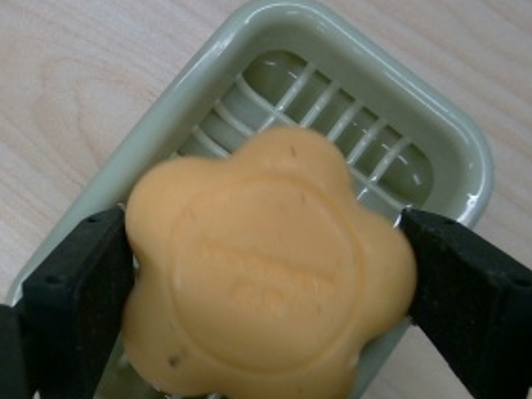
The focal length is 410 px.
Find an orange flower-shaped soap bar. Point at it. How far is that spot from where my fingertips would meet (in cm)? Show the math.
Where the fingertips would meet: pixel (260, 232), depth: about 11.2 cm
Orange flower-shaped soap bar: pixel (276, 268), depth: about 7.2 cm
Ahead = object depth - fingertip depth = 7.2 - 11.2 = -4.0 cm
Right of the fingertips: about 0.0 cm
Down from the fingertips: about 0.4 cm
Straight-line distance = sqrt(ahead^2 + right^2 + down^2) = sqrt((-4.0)^2 + 0.0^2 + 0.4^2) = 4.0 cm
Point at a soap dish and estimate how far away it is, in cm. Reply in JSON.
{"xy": [287, 69], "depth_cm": 12.2}
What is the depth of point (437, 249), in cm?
8.0
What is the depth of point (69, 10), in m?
0.14
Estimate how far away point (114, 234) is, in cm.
8.0
